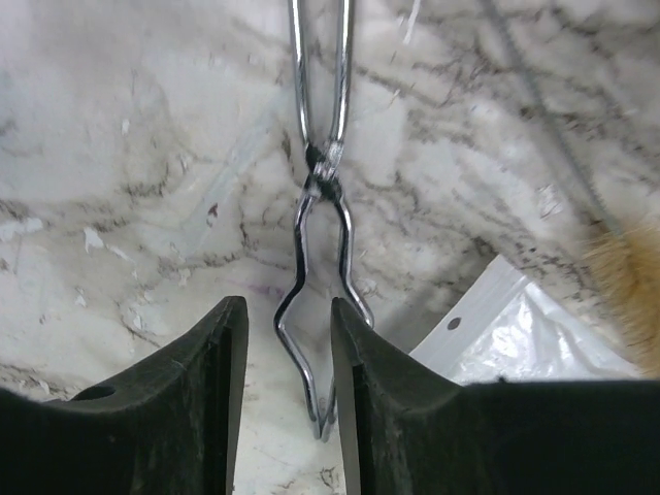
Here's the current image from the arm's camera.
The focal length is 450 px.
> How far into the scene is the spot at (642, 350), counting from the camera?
18.1 cm
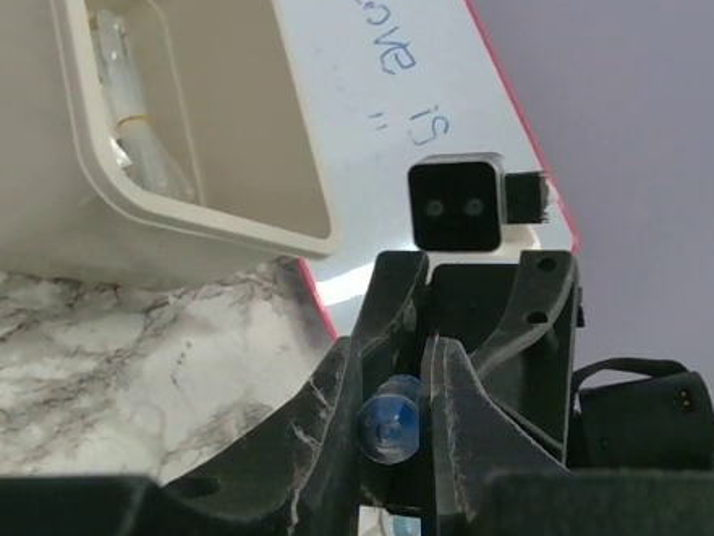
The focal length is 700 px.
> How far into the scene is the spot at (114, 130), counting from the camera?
52.3 cm
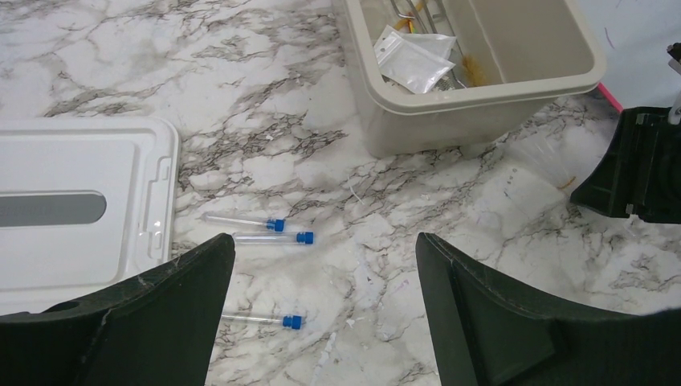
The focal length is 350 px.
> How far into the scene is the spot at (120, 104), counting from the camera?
40.1 cm
